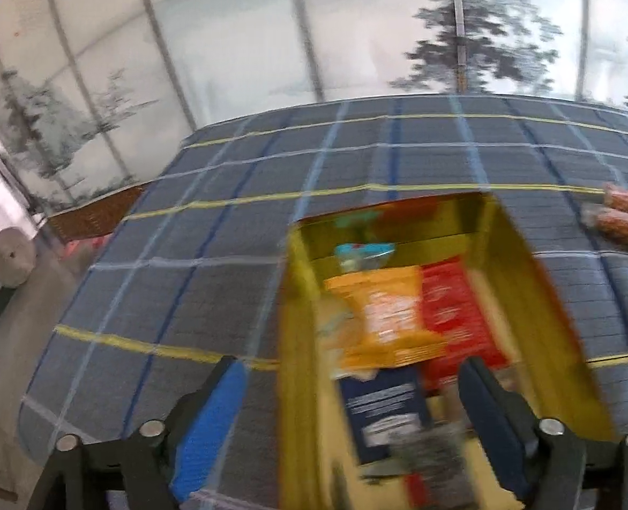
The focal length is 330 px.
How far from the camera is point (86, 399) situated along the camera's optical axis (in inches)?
9.91

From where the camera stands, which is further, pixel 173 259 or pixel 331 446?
pixel 173 259

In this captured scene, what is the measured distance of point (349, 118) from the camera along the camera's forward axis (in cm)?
53.8

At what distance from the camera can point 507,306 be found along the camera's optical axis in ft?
0.72

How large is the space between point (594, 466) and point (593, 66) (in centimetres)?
137.0

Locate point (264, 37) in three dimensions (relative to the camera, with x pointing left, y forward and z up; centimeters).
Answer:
(18.5, 92.6, 72.9)

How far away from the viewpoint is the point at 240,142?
0.57 metres

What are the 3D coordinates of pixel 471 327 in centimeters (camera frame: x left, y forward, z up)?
(-10.8, 20.4, -4.9)

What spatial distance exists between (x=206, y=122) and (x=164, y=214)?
0.87 m

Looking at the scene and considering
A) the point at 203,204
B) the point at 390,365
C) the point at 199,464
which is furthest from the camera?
the point at 203,204

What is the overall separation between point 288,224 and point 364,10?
2.887ft

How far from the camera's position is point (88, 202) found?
154.8 centimetres

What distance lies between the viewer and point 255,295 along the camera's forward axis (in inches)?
11.58

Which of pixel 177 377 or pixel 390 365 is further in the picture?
pixel 177 377

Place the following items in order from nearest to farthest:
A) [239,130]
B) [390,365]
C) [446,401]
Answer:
[446,401]
[390,365]
[239,130]

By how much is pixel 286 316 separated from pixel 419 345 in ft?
0.29

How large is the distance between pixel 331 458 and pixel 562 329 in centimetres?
16.6

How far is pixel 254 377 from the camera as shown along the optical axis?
0.23 metres

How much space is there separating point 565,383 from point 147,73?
1416mm

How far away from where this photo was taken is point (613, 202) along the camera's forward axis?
246mm

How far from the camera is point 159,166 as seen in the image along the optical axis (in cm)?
134.2

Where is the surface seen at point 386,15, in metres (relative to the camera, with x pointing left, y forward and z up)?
(-0.198, 0.809, 0.750)
